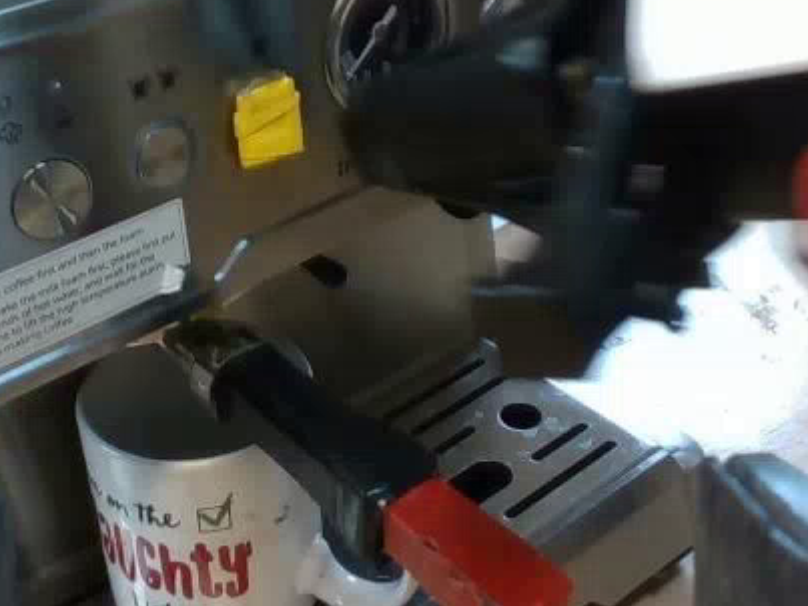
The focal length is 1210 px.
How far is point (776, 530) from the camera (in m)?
0.10
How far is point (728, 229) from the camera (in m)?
0.28
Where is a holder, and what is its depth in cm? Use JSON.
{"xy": [211, 348], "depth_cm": 35.1}
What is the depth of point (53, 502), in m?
0.46
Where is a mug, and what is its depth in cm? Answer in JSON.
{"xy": [181, 528], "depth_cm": 39.8}
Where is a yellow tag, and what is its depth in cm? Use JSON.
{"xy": [267, 117], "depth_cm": 30.5}
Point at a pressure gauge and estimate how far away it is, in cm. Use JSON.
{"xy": [391, 17], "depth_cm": 32.2}
